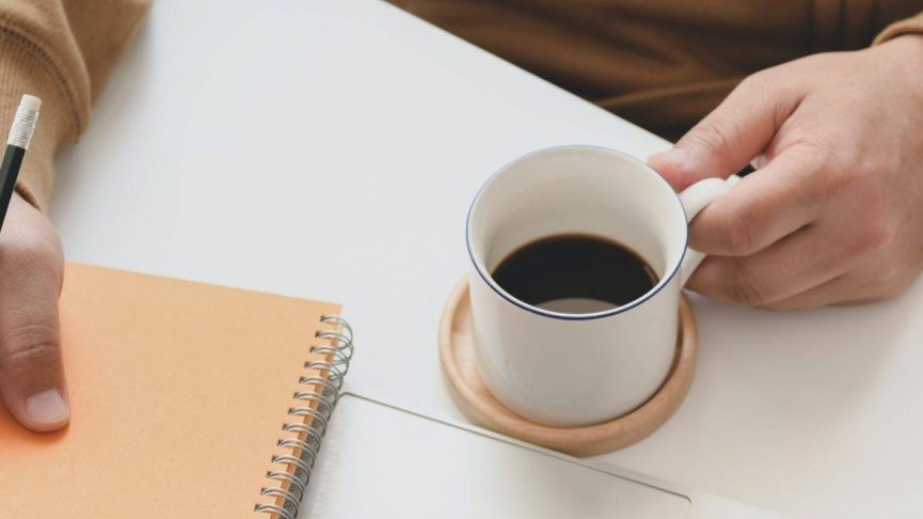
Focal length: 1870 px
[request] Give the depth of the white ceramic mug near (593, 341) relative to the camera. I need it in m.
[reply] The range from the camera to the white ceramic mug near (593, 341) is 0.640 m.
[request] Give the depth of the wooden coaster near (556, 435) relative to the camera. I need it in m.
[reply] The range from the camera to the wooden coaster near (556, 435) is 0.693 m.
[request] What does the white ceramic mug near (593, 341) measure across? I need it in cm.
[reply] The white ceramic mug near (593, 341) measures 7.4 cm across.
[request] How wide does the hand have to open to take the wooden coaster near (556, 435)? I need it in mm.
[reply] A grasp on the wooden coaster near (556, 435) requires a jaw opening of about 87 mm.
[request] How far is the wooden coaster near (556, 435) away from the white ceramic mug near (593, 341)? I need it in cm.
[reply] The straight-line distance between the wooden coaster near (556, 435) and the white ceramic mug near (593, 341) is 6.3 cm.
